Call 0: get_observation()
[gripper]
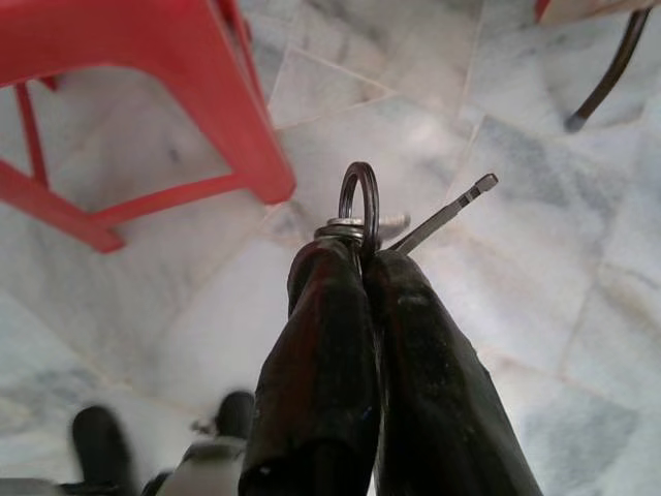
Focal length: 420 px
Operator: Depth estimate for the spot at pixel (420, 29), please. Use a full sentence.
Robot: The distance between the lens and the spot at pixel (420, 29) is 29.1 inches.
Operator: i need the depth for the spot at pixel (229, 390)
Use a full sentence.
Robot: The spot at pixel (229, 390) has a depth from the camera of 25.2 inches.
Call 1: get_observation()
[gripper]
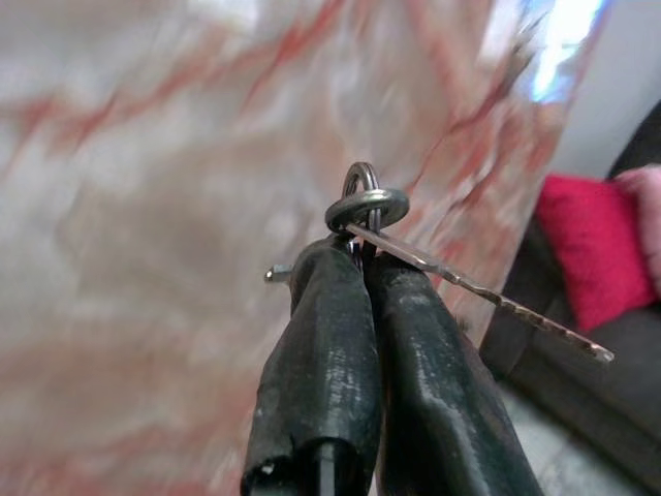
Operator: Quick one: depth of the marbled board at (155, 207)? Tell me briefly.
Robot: The depth of the marbled board at (155, 207) is 8.9 inches.
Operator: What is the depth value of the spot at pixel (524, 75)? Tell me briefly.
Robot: The spot at pixel (524, 75) sits 15.7 inches from the camera.
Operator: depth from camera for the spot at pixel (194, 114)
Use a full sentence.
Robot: The distance between the lens and the spot at pixel (194, 114) is 8.5 inches.
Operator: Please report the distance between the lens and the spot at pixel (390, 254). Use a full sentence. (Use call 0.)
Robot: The spot at pixel (390, 254) is at a depth of 3.5 inches.
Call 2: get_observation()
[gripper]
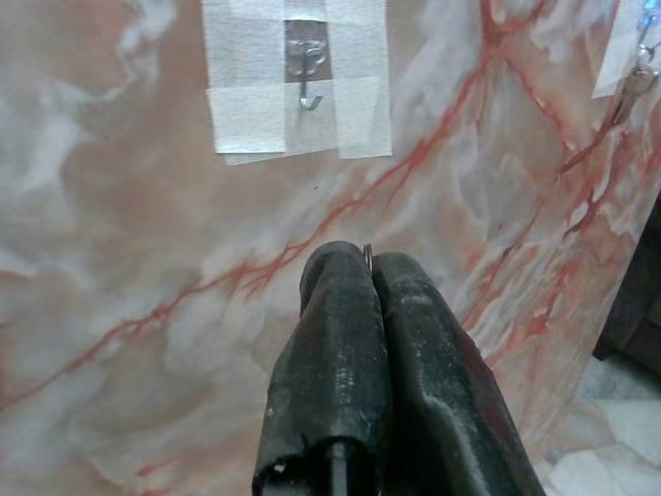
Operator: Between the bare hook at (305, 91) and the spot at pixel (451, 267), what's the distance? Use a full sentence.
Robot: The segment joining the bare hook at (305, 91) and the spot at pixel (451, 267) has a length of 7.6 inches.
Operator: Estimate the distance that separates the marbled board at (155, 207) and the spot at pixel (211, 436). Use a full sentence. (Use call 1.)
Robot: distance from the marbled board at (155, 207) to the spot at pixel (211, 436) is roughly 8.4 inches
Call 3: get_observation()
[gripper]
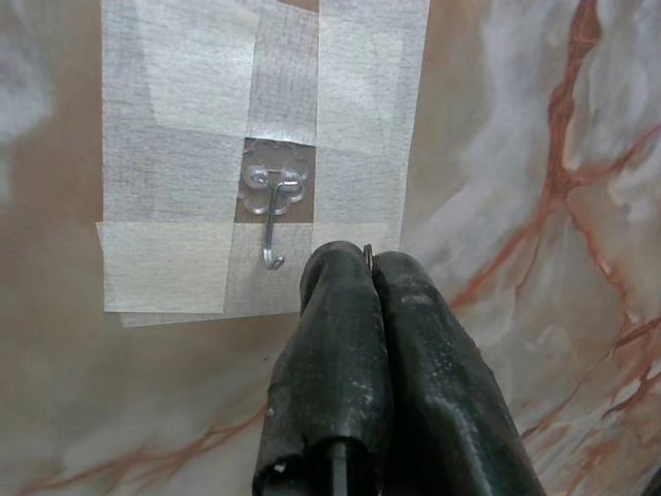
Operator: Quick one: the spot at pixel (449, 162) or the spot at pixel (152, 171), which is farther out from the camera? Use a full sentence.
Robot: In terms of distance to the camera, between the spot at pixel (152, 171) and the spot at pixel (449, 162) the larger belongs to the spot at pixel (449, 162).
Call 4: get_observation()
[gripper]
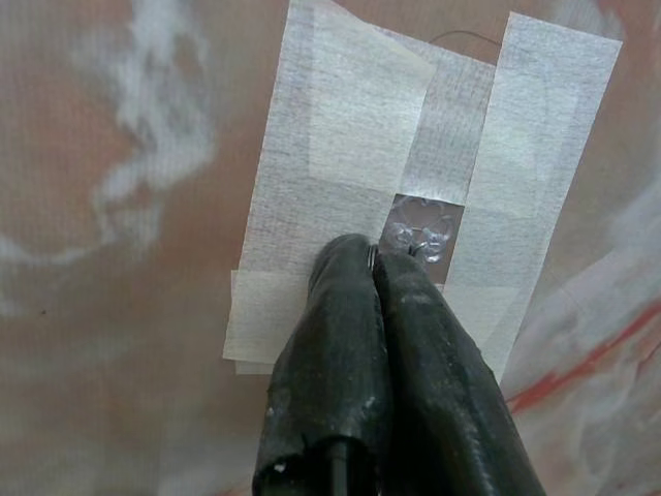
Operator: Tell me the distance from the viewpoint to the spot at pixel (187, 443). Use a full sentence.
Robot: Looking through the camera, the spot at pixel (187, 443) is about 5.1 inches away.
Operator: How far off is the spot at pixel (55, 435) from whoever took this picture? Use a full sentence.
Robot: The z-distance from the camera to the spot at pixel (55, 435) is 4.5 inches.
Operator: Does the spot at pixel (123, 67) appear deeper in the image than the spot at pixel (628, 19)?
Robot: No
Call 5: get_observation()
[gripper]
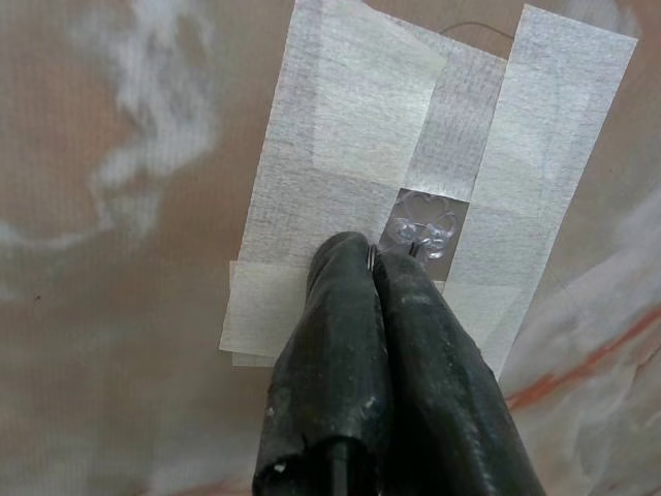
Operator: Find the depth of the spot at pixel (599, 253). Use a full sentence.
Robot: Measured from the camera, the spot at pixel (599, 253) is 5.4 inches away.
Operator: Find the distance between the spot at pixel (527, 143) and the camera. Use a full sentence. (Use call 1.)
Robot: The camera is separated from the spot at pixel (527, 143) by 18.0 inches.
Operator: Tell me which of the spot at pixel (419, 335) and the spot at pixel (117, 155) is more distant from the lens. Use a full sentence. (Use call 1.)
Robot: In terms of distance to the camera, between the spot at pixel (419, 335) and the spot at pixel (117, 155) the larger belongs to the spot at pixel (117, 155).
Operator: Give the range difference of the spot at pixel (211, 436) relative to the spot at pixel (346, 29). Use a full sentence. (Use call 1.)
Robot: With the spot at pixel (346, 29) set to zero depth, the spot at pixel (211, 436) sits at 3.4 inches.
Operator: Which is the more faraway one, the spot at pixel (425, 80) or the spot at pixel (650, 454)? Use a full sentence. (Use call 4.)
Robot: Measured from the camera, the farther of the spot at pixel (425, 80) and the spot at pixel (650, 454) is the spot at pixel (650, 454).
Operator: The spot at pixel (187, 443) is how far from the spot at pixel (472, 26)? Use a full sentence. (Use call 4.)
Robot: The spot at pixel (187, 443) lies at a distance from the spot at pixel (472, 26) of about 5.5 inches.
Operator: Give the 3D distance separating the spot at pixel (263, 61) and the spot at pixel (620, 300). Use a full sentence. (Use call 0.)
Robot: From the spot at pixel (263, 61) to the spot at pixel (620, 300) it is 28.2 inches.
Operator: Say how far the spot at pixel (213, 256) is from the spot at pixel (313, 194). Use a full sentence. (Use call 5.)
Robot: The spot at pixel (313, 194) lies at a distance from the spot at pixel (213, 256) of about 1.1 inches.
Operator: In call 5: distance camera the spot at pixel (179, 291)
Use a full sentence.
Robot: Measured from the camera, the spot at pixel (179, 291) is 4.1 inches away.
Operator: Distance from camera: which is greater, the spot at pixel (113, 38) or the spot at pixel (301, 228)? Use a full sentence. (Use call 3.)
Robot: Given the spot at pixel (113, 38) and the spot at pixel (301, 228), the farther one from the lens is the spot at pixel (301, 228).
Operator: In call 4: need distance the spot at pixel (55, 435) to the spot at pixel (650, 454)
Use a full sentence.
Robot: The straight-line distance between the spot at pixel (55, 435) and the spot at pixel (650, 454) is 11.0 inches.
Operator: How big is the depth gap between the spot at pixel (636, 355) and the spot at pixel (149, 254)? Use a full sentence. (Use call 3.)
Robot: Measured from the camera, the spot at pixel (636, 355) sits behind the spot at pixel (149, 254) by 7.1 inches.
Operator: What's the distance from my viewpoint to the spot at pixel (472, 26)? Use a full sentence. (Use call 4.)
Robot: The spot at pixel (472, 26) appears at a camera distance of 3.8 inches.
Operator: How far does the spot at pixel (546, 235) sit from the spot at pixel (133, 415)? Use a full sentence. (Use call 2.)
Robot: The distance of the spot at pixel (133, 415) from the spot at pixel (546, 235) is about 14.5 inches.
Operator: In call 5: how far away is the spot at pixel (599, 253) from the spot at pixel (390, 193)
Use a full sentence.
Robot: The distance of the spot at pixel (390, 193) from the spot at pixel (599, 253) is about 3.2 inches.
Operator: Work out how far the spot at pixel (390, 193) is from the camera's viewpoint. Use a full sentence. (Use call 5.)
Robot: The estimated depth of the spot at pixel (390, 193) from the camera is 4.2 inches.
